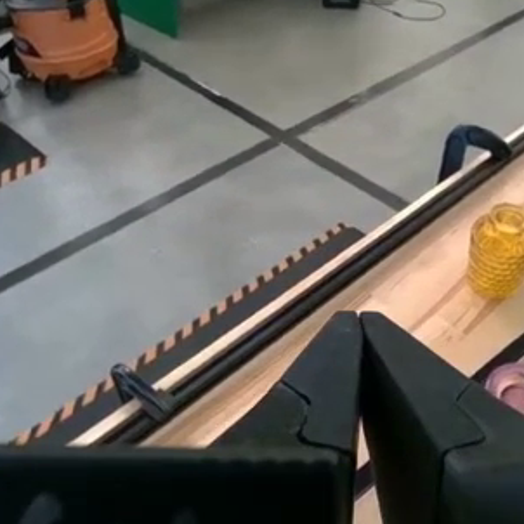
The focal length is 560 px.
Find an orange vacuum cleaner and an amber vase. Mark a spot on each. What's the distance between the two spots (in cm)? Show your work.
Orange vacuum cleaner: pixel (68, 45), depth ≈ 271.7 cm
Amber vase: pixel (504, 233), depth ≈ 59.3 cm
Gap across the image ≈ 167.2 cm
Depth gap = 271.7 - 59.3 = 212.4 cm
Straight-line distance = √(gap across the image² + depth gap²) = √(167.2² + 212.4²) = 270.3 cm
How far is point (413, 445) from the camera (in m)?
0.07
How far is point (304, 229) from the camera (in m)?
2.06
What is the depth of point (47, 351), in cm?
165.1
